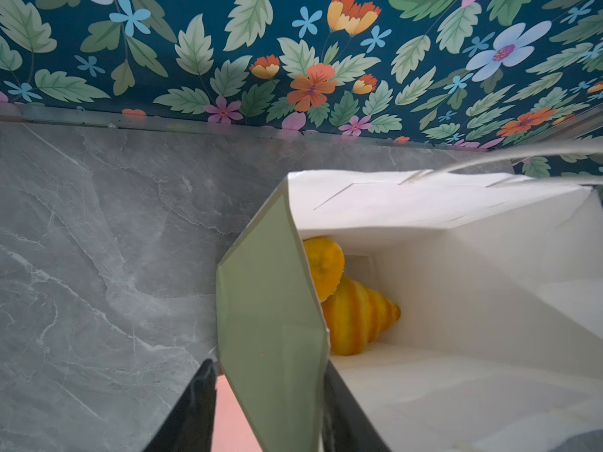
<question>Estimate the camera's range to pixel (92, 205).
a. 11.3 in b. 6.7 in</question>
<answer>a</answer>
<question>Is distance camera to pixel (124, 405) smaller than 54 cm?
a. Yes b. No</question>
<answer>a</answer>
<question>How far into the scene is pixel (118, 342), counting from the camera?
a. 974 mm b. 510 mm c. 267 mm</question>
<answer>c</answer>
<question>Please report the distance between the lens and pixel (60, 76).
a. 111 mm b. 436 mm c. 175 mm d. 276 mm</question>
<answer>d</answer>
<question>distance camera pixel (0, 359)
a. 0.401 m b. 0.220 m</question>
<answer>b</answer>
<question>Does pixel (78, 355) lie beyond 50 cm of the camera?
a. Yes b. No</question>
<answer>b</answer>
